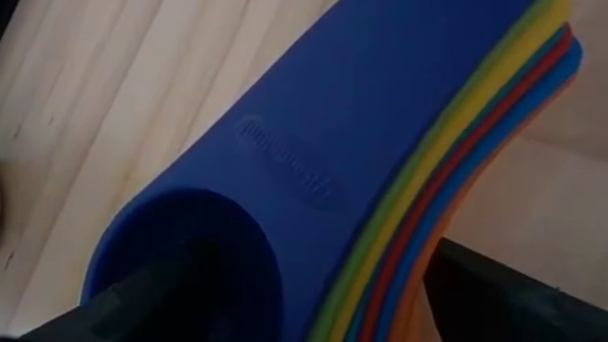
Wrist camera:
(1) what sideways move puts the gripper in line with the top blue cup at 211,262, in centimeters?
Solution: 2.6 cm left.
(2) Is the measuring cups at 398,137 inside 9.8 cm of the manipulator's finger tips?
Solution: Yep.
